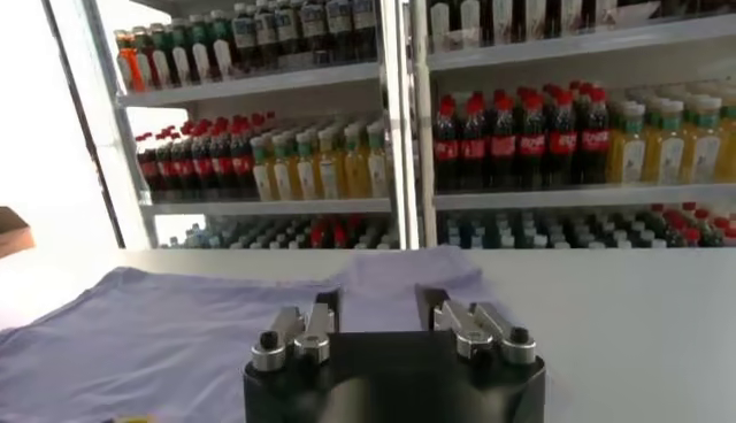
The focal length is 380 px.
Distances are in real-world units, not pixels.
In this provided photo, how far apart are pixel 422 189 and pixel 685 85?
2.502 ft

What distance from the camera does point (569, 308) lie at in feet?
1.228

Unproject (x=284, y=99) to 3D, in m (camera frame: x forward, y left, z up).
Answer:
(1.361, 0.313, 0.417)

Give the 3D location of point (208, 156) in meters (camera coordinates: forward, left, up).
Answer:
(1.176, 0.505, 0.183)

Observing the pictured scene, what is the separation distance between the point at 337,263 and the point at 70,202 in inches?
95.01

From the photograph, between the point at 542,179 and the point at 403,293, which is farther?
the point at 542,179

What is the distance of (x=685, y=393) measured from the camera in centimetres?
27.0

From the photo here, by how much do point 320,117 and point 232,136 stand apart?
0.329m

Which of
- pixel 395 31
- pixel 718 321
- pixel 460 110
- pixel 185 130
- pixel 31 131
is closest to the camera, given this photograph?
pixel 718 321

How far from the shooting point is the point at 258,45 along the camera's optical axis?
3.504 ft

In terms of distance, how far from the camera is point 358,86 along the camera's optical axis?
50.67 inches

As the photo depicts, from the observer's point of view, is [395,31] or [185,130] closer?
[395,31]

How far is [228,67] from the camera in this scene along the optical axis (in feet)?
3.608

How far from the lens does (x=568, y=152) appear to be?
90.9cm

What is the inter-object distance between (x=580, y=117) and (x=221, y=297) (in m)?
0.866

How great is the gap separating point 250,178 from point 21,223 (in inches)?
81.20

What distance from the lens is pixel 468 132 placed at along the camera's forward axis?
0.959 m

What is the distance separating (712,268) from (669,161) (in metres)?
0.566

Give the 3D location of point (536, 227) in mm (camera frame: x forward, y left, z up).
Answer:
(1112, -480, -32)

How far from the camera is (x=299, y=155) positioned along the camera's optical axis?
1.104m

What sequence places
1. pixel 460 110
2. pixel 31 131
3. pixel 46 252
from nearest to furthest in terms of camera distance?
1. pixel 46 252
2. pixel 460 110
3. pixel 31 131

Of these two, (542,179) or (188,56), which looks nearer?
(542,179)

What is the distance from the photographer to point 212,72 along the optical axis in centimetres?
112.4
